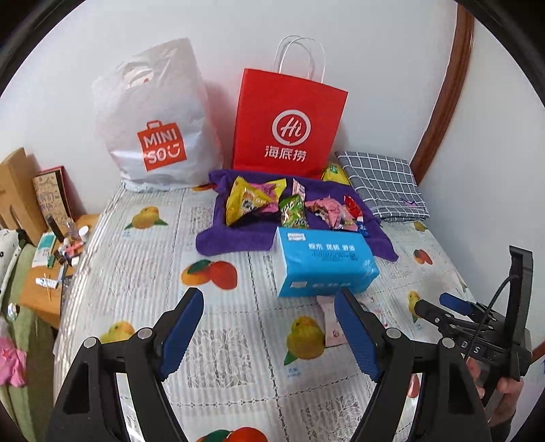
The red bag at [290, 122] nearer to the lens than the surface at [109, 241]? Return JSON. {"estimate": false}
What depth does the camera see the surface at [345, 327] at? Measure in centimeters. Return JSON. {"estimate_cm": 9.3}
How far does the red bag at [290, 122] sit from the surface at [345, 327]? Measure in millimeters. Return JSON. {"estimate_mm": 419}
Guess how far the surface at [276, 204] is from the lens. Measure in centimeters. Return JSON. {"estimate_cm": 35.1}
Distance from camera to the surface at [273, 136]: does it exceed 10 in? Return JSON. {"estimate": true}
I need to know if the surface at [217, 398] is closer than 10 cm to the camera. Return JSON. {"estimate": false}
